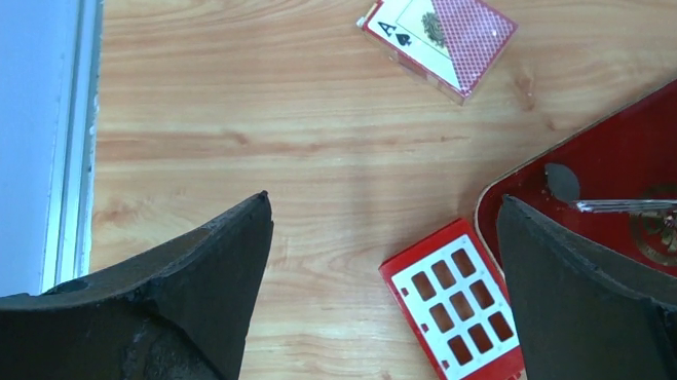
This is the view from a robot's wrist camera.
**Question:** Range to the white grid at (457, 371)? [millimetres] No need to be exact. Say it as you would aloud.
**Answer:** Two hundred sixty-seven millimetres.

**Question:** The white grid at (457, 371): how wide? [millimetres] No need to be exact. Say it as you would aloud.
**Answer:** Fifty-six millimetres.

